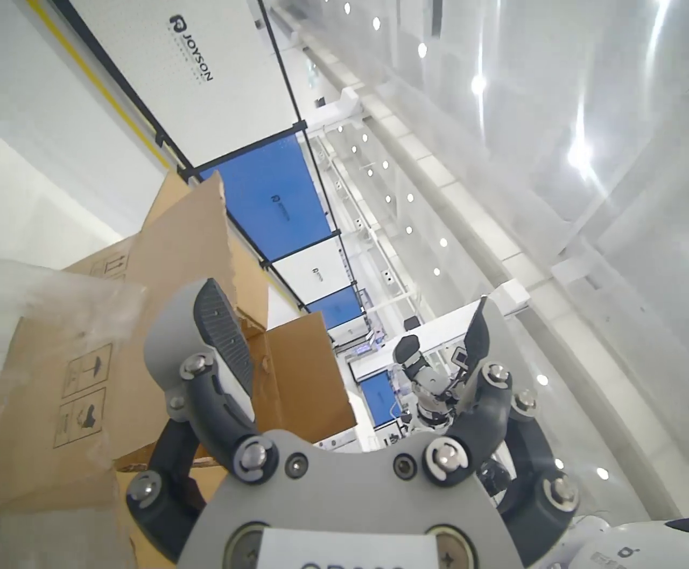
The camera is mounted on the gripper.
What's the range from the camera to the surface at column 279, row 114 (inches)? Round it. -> 83 inches
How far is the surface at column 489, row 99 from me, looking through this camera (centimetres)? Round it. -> 549 centimetres
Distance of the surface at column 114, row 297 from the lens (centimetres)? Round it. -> 21 centimetres
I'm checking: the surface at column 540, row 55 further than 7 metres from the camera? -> no
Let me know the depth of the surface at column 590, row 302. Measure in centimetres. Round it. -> 585 centimetres
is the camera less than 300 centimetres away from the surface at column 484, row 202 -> no
